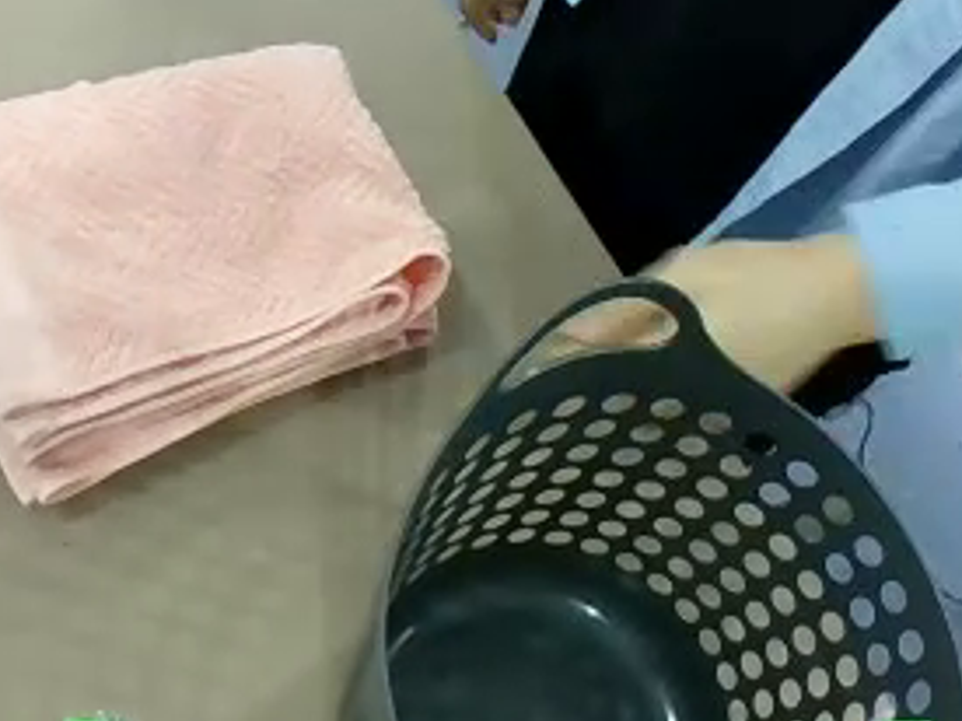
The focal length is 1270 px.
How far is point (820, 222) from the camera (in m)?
0.687
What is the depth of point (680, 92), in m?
0.704
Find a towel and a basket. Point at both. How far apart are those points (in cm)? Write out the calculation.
Towel: at (169, 250), depth ~ 61.1 cm
Basket: at (652, 617), depth ~ 63.4 cm
Difference in the image plane ~ 30.4 cm
Depth difference = 63.4 - 61.1 = 2.3 cm
Straight-line distance = sqrt(difference in the image plane**2 + depth difference**2) = sqrt(30.4**2 + 2.3**2) = 30.5 cm
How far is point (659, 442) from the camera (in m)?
0.539
